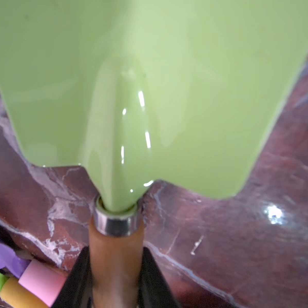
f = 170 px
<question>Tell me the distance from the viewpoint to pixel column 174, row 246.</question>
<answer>0.106 m.</answer>
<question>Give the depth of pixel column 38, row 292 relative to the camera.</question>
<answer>0.113 m.</answer>
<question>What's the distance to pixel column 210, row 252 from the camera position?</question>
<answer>0.107 m.</answer>
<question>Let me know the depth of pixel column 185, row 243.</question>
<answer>0.104 m.</answer>
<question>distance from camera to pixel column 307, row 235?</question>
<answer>0.097 m.</answer>
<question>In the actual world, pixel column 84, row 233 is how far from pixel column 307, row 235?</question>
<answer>0.112 m.</answer>
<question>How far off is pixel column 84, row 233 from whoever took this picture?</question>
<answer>0.103 m.</answer>
